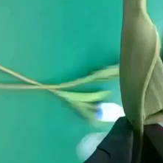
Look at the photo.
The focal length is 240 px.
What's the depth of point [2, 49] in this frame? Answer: 31.3cm
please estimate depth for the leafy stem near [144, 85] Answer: 9.0cm
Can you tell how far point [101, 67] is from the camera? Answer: 42.4cm
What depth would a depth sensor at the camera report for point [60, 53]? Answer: 36.7cm
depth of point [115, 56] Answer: 44.1cm
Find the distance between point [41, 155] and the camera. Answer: 38.5cm
